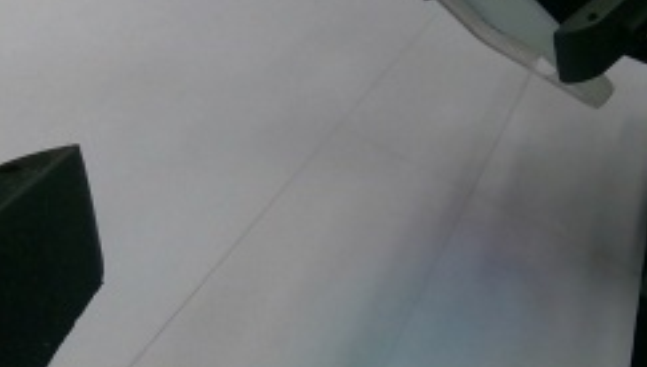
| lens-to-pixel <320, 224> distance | 306 millimetres. |
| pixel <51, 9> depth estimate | 398 millimetres. |
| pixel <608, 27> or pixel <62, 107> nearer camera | Pixel <608, 27>. |
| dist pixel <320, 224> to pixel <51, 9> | 245 millimetres. |
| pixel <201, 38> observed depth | 406 millimetres. |
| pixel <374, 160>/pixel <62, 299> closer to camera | Pixel <62, 299>. |
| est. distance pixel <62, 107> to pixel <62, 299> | 285 millimetres. |
